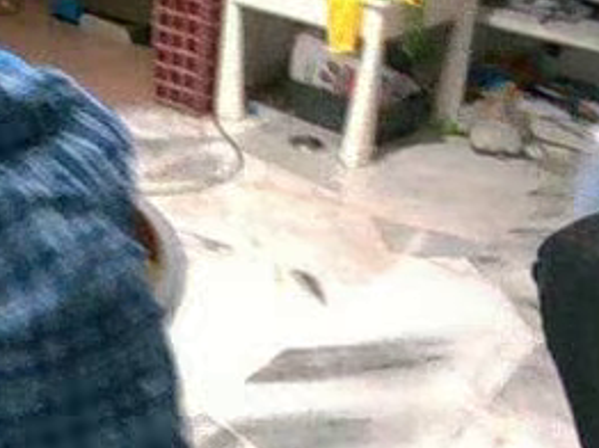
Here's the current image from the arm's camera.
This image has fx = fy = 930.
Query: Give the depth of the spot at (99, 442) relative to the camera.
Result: The spot at (99, 442) appears at a camera distance of 44.2 cm.
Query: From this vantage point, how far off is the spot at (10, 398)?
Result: The camera is separated from the spot at (10, 398) by 41.7 cm.
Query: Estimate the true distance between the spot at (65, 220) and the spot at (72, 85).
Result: The spot at (65, 220) and the spot at (72, 85) sit about 9.9 cm from each other.
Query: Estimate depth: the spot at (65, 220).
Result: The range from the camera to the spot at (65, 220) is 44.7 cm.
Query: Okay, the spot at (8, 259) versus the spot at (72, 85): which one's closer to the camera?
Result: Of the two, the spot at (8, 259) and the spot at (72, 85), the one nearest the camera is the spot at (8, 259).
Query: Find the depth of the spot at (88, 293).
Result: The spot at (88, 293) is at a depth of 43.3 cm.
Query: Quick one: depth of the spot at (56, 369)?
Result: Relative to the camera, the spot at (56, 369) sits at a depth of 42.3 cm.
